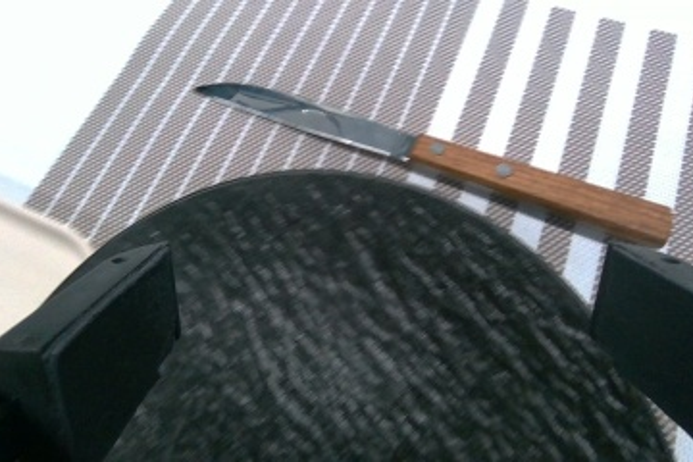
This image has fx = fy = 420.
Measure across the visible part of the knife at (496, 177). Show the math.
Actual size ~ 20.4 cm
Edges: (197, 87), (670, 230)
Size in the image = sqrt((670 - 197)**2 + (230 - 87)**2) = 494 px
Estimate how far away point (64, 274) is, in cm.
16.8
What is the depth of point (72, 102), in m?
0.201
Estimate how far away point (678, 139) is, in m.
0.172
